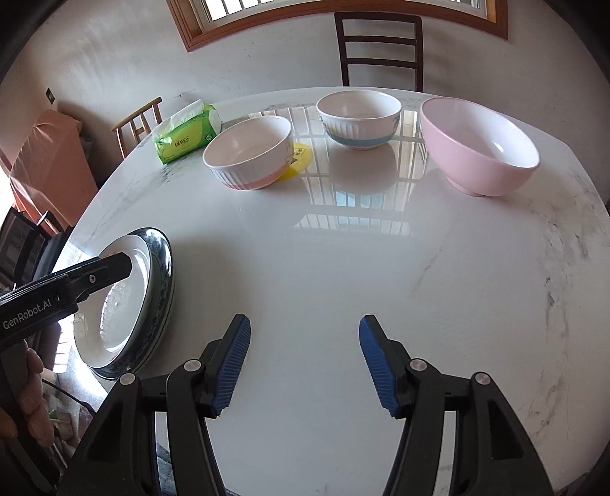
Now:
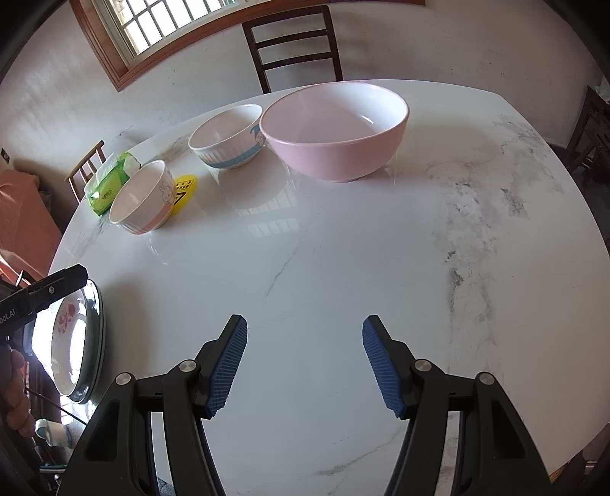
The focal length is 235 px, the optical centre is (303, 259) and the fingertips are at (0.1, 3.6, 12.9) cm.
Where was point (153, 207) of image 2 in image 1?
[272, 163]
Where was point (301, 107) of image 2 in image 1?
[452, 115]
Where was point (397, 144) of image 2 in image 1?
[526, 180]
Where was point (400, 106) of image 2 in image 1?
[532, 149]
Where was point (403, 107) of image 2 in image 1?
[535, 150]
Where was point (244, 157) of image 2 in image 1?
[375, 142]
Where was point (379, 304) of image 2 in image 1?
[507, 312]
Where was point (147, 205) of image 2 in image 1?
[267, 158]
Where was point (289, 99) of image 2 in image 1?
[442, 103]
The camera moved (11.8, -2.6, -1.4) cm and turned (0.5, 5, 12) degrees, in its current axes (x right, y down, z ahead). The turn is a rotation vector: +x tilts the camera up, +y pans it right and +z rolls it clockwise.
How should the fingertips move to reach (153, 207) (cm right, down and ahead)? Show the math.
Match in image 1: (272, 163)
Lens distortion: too large to triangulate
Estimated depth ≈ 25.1 cm
Right of the camera ≈ -19.2 cm
Down from the camera ≈ -6.6 cm
From the fingertips = (right, down, depth) - fingertips = (-19.2, -6.6, 25.1) - (0.1, 3.6, 12.9) = (-19.3, -10.2, 12.2) cm
Between the fingers? no
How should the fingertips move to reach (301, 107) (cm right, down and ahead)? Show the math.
Match in image 1: (452, 115)
Lens distortion: too large to triangulate
Estimated depth ≈ 24.2 cm
Right of the camera ≈ -0.3 cm
Down from the camera ≈ -18.3 cm
From the fingertips = (right, down, depth) - fingertips = (-0.3, -18.3, 24.2) - (0.1, 3.6, 12.9) = (-0.4, -21.9, 11.3) cm
Between the fingers? no
